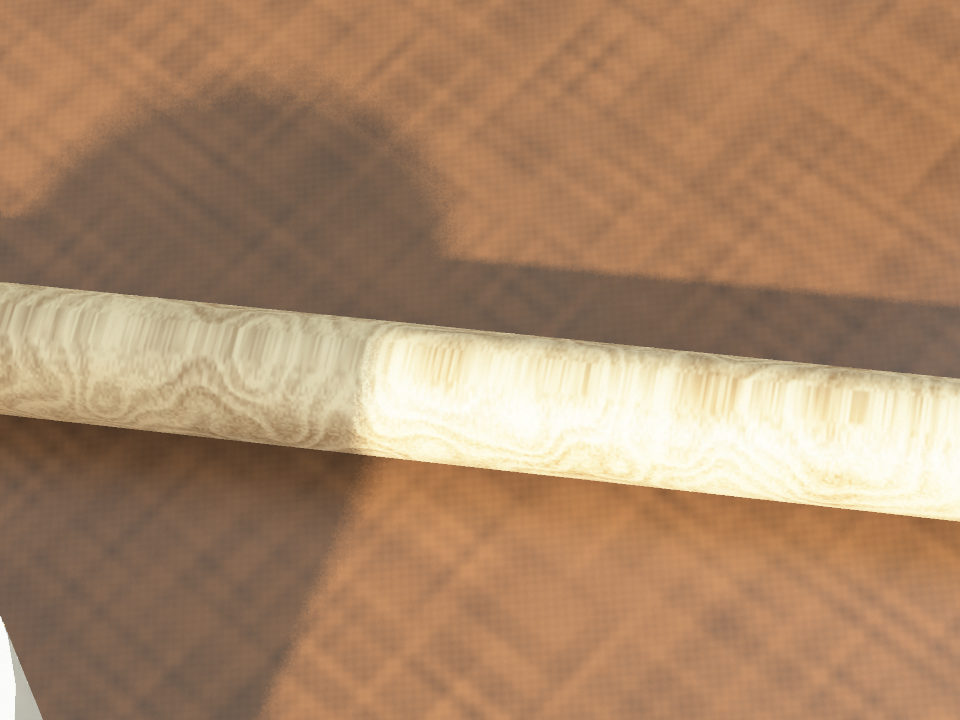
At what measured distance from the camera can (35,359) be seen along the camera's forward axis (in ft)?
1.56

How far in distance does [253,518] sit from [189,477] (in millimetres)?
16

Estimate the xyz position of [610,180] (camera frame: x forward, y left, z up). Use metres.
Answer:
(0.509, -0.026, 0.035)

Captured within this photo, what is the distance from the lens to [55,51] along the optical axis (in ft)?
1.78

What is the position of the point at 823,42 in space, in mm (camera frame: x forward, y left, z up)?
(519, -69, 64)

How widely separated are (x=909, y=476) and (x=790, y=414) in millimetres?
23

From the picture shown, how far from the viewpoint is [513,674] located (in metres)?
0.46

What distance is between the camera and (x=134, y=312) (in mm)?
478

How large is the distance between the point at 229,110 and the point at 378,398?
0.306 ft

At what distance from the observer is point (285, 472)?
1.593 feet

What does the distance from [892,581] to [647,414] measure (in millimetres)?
53

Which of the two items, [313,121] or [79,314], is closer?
[79,314]

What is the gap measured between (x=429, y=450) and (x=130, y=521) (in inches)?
2.38

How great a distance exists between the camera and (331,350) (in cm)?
46.8

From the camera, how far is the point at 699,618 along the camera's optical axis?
46.0cm

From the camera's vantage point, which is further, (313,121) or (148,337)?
(313,121)

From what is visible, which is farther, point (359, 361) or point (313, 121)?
point (313, 121)

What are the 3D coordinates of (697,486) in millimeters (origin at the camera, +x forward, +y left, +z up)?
(459, -39, -22)

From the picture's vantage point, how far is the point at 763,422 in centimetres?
45.0

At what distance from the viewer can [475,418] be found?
46.1 cm

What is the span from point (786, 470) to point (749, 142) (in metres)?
0.09
